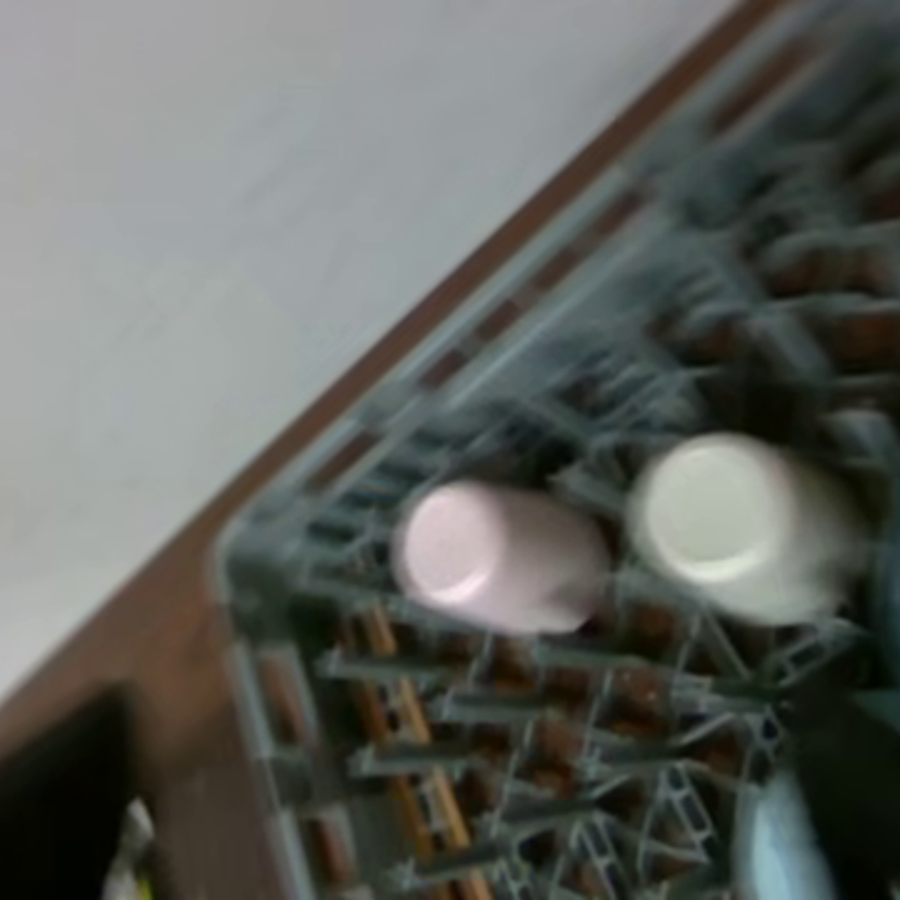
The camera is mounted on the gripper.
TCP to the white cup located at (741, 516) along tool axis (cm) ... 17.9
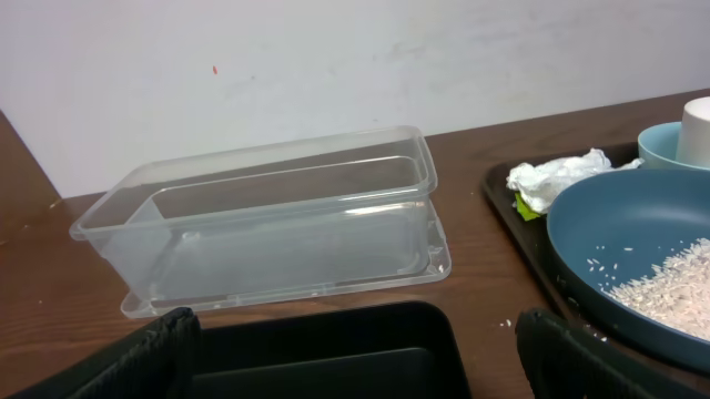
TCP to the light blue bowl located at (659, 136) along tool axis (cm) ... 30.5
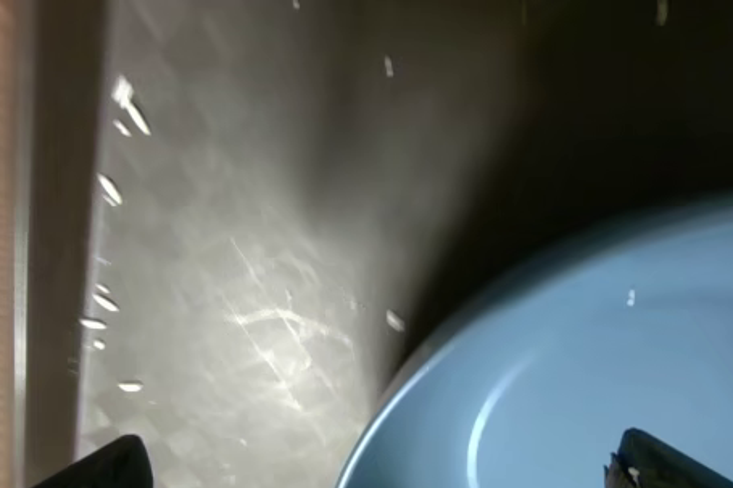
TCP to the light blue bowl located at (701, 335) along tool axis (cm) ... 5.8
